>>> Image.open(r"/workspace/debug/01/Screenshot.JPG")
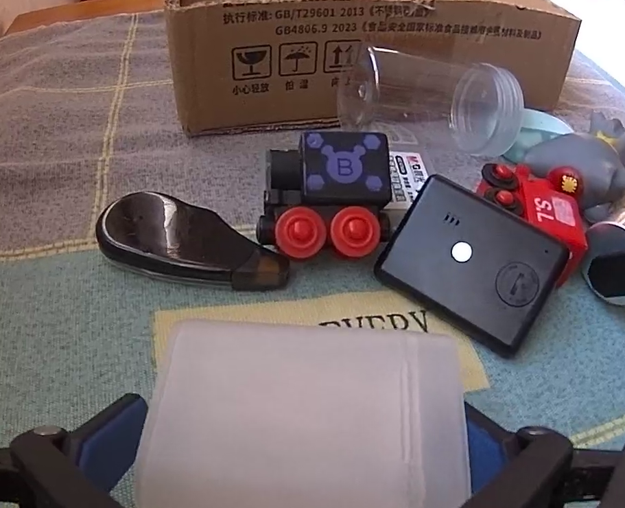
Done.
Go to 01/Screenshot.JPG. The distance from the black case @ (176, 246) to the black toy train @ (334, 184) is 6.7 cm.
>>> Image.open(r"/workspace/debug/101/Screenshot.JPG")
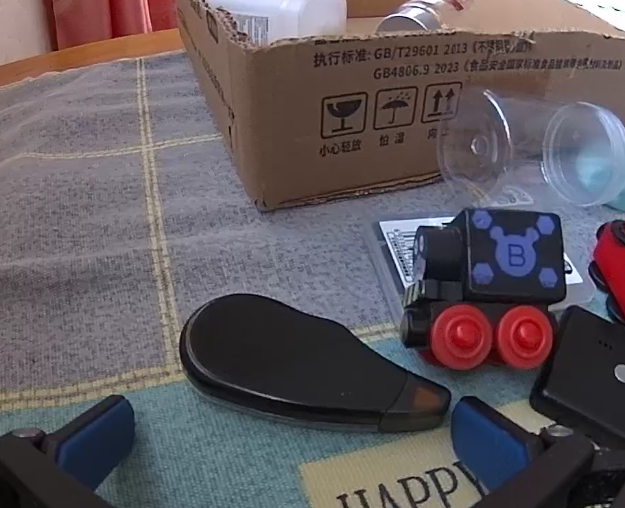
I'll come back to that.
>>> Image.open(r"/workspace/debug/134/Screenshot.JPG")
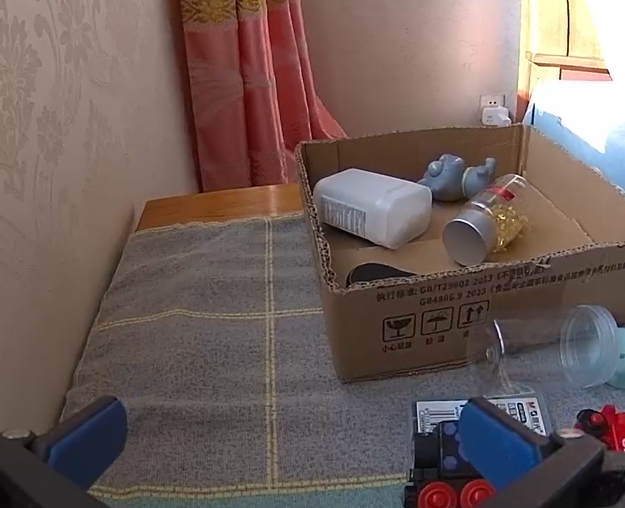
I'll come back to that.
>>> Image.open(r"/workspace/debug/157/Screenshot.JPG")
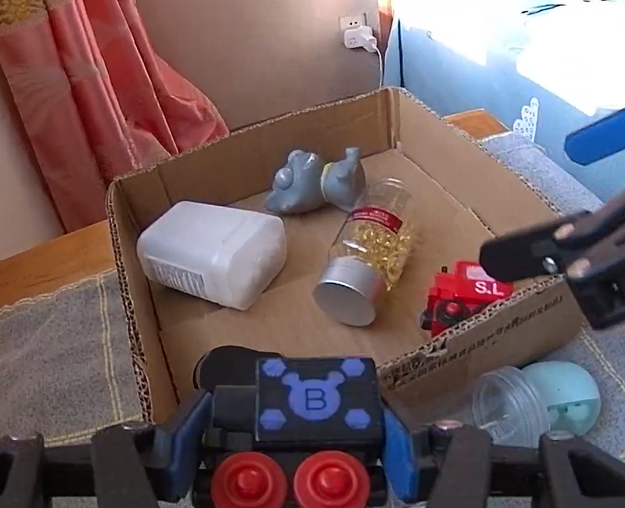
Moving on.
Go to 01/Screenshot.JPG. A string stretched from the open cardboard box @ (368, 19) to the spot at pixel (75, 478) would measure 24.3 cm.
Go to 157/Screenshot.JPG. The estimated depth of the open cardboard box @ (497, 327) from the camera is 23.4 cm.
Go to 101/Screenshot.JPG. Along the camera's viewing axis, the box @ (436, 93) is 21.1 cm out.
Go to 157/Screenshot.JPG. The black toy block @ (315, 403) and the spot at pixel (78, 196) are 84.5 cm apart.
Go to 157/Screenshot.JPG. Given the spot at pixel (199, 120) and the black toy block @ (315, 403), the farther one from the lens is the spot at pixel (199, 120).
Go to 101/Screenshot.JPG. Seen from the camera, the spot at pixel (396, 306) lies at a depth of 18.2 cm.
